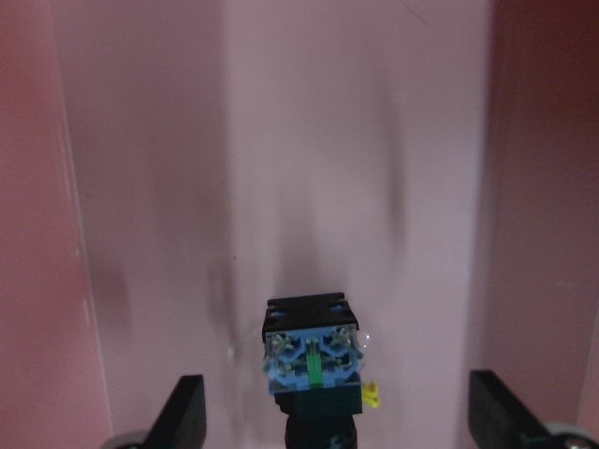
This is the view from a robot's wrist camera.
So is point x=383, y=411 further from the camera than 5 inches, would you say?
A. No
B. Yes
B
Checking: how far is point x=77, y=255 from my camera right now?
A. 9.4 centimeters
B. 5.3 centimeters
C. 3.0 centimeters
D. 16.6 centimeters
D
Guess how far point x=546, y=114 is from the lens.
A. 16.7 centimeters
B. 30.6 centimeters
A
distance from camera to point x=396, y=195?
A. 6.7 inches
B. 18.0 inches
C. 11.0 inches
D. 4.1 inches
A
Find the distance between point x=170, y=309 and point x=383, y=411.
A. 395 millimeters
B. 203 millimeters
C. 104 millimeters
C
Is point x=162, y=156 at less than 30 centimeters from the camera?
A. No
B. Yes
B
